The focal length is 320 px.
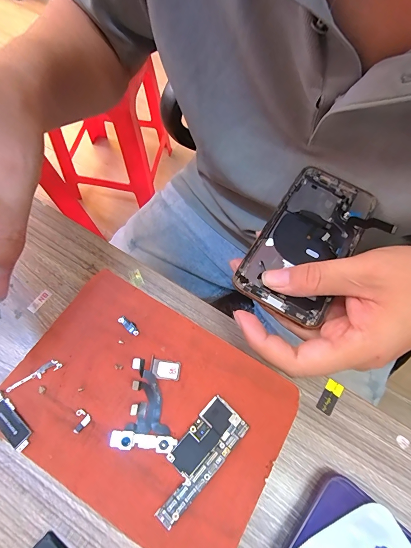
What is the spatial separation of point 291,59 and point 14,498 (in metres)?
0.35

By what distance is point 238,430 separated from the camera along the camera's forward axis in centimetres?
18.6

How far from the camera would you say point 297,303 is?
0.23 meters

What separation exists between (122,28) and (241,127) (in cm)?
14.1

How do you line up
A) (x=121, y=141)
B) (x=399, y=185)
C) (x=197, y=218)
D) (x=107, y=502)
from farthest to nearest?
1. (x=121, y=141)
2. (x=197, y=218)
3. (x=399, y=185)
4. (x=107, y=502)

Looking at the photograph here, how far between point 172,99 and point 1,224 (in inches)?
18.86

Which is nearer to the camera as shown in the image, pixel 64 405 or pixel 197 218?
pixel 64 405

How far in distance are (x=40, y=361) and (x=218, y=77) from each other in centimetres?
26.5

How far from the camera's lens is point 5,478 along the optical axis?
20.7 cm

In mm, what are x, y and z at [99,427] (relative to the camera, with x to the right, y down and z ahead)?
(-62, 89, 186)

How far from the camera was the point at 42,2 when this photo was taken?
1675 millimetres

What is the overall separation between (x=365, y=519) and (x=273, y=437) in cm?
7.4

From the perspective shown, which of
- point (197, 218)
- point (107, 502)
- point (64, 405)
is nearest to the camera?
point (107, 502)

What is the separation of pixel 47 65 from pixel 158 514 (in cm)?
29.4

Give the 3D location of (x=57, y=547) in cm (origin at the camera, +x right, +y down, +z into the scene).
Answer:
(-8.9, 16.4, 19.1)

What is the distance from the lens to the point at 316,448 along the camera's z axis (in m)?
0.22

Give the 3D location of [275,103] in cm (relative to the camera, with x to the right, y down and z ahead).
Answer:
(5.7, -14.0, 26.1)

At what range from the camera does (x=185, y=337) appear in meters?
0.21

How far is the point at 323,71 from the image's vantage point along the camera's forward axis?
217 millimetres

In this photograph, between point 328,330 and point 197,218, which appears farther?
point 197,218

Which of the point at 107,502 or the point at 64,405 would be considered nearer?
the point at 107,502

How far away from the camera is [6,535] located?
0.20 m

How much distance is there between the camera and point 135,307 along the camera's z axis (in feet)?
0.71
